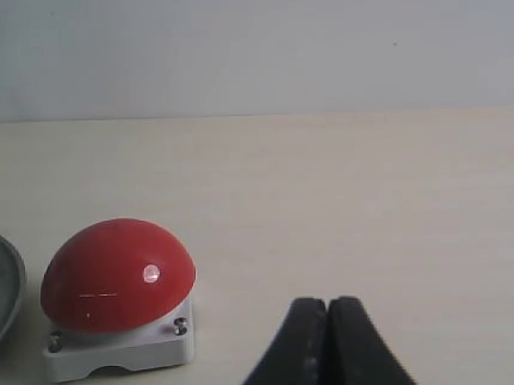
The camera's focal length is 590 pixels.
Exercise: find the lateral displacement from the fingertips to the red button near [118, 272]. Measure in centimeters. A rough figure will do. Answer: left 12 centimeters
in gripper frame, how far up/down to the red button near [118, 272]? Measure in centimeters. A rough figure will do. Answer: down 10 centimeters
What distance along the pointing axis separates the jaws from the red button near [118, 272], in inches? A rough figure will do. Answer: 8 inches
